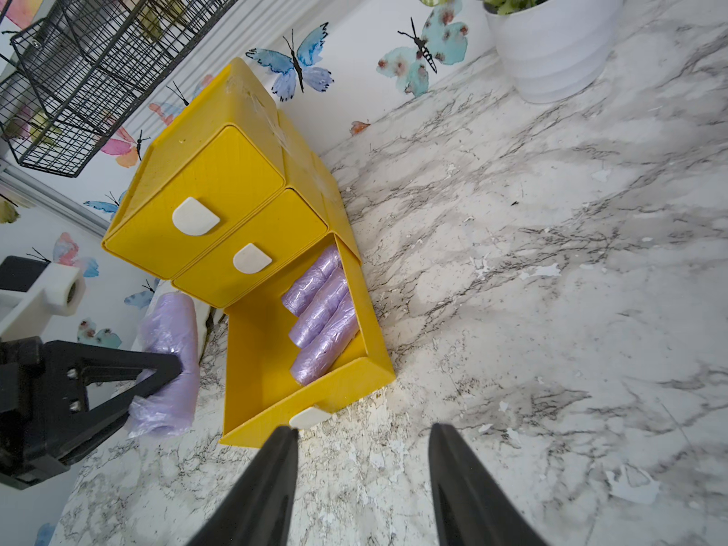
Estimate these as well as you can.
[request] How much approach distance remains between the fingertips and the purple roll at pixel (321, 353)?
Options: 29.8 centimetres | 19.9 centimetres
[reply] 19.9 centimetres
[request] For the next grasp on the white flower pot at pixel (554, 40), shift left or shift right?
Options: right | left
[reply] right
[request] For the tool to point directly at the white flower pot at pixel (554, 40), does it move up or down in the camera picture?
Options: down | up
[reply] up
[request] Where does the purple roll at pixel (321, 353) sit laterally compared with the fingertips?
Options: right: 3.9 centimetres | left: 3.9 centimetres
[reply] left: 3.9 centimetres
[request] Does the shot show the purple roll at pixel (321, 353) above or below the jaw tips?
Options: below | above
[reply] above
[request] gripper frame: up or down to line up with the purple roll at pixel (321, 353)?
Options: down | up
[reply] down
